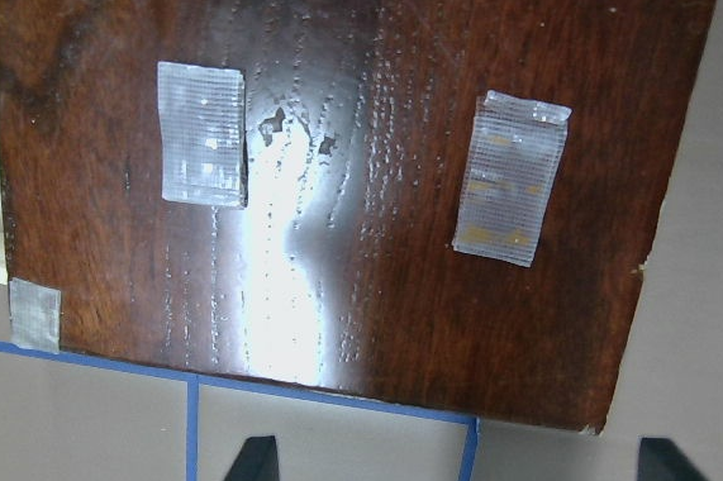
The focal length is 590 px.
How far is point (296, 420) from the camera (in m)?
0.490
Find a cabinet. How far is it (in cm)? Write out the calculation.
Location: (370, 147)
Endpoints: (3, 194), (664, 194)
Span in pixels = 664 - 3 = 661 px
Physical span ~ 25.5 cm
Depth = focal length * physical span / span in pixels = 590 * 25.5 / 661 = 22.8 cm
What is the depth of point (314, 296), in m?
0.235
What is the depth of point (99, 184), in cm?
22.9
